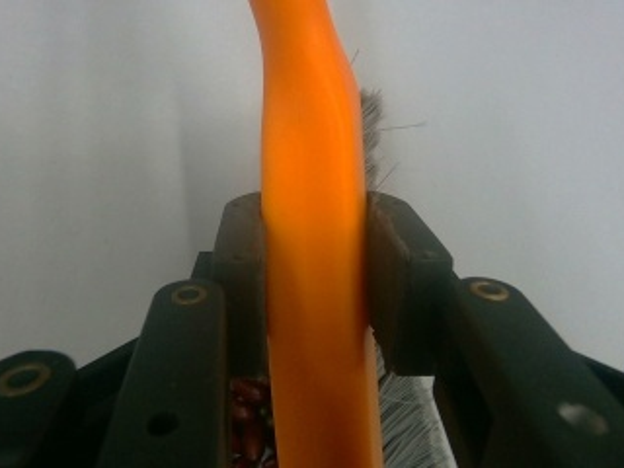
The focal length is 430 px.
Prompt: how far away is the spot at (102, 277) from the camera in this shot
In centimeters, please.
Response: about 13.3 centimeters

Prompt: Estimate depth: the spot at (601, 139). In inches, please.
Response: about 8.1 inches

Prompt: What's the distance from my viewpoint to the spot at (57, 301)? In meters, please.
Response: about 0.128 meters

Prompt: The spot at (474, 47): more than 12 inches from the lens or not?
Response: no

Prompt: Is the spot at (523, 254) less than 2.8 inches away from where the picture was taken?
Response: no

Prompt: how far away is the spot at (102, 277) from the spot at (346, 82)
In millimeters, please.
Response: about 99 millimeters

